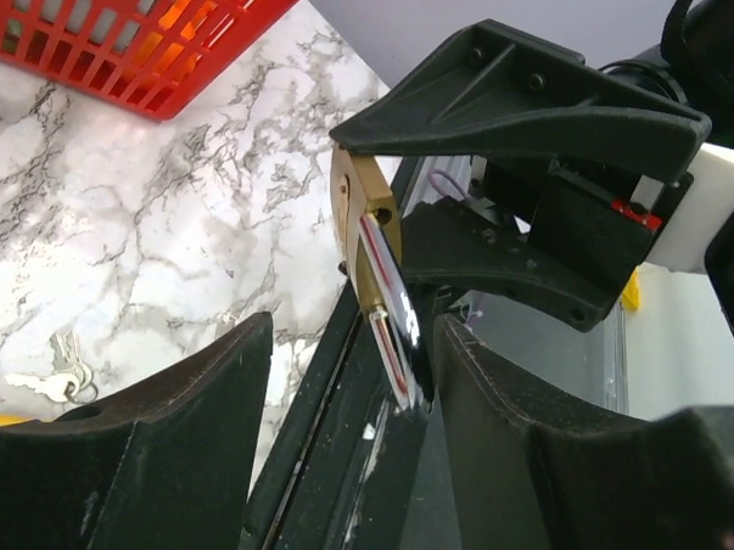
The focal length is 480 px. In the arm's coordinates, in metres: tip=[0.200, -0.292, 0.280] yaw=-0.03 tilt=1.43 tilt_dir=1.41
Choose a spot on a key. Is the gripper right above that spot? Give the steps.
Key: pixel (59, 386)
Going straight down, the gripper lands at: (115, 433)
Error right in the image: about -0.042 m
Error up in the image: about 0.025 m
Image right, in the arm's axes = (cos(yaw), sin(yaw)) = (cos(-0.03), sin(-0.03)) = (1.000, -0.030)
Image up, in the arm's axes = (-sin(yaw), cos(yaw)) = (0.030, 1.000)
Move = error right * image right + error up * image up = -0.042 * (1.000, -0.030) + 0.025 * (0.030, 1.000) = (-0.041, 0.026) m
Target = tip + move = (0.200, -0.292) + (-0.041, 0.026) = (0.159, -0.266) m
Length of the move = sqrt((-0.041)^2 + 0.026^2) = 0.049 m
Lined up (within 0.02 m)? 0.049 >= 0.02, so no
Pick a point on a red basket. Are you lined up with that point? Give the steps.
Red basket: pixel (134, 35)
Going straight down, the gripper lands at: (115, 433)
Error right in the image: about -0.074 m (measured in the arm's xy plane; from this camera angle, the point appears right of the landing spot)
Error up in the image: about 0.245 m
Image right, in the arm's axes = (cos(yaw), sin(yaw)) = (cos(-0.03), sin(-0.03)) = (1.000, -0.030)
Image up, in the arm's axes = (-sin(yaw), cos(yaw)) = (0.030, 1.000)
Move = error right * image right + error up * image up = -0.074 * (1.000, -0.030) + 0.245 * (0.030, 1.000) = (-0.067, 0.247) m
Target = tip + move = (0.200, -0.292) + (-0.067, 0.247) = (0.133, -0.045) m
Length of the move = sqrt((-0.067)^2 + 0.247^2) = 0.256 m
Lined up (within 0.02 m)? 0.256 >= 0.02, so no
